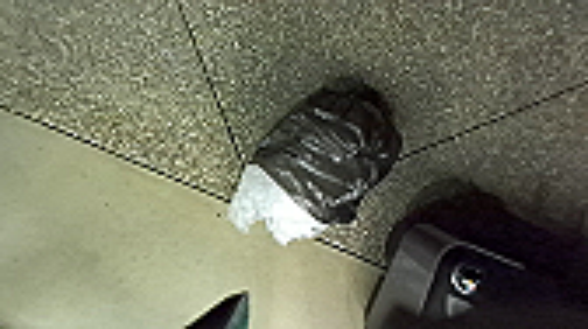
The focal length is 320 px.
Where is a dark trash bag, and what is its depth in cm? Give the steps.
Location: (327, 152)
Endpoints: (295, 109), (375, 183)
Apparent size = √((375 − 295)² + (183 − 109)²) = 109 px
True size ≈ 23.5 cm
Distance from the camera = focal length × true size / apparent size = 320 × 23.5 / 109 = 69.0 cm
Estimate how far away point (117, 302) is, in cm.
89.4
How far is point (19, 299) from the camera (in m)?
0.898
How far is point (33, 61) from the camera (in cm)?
87.1
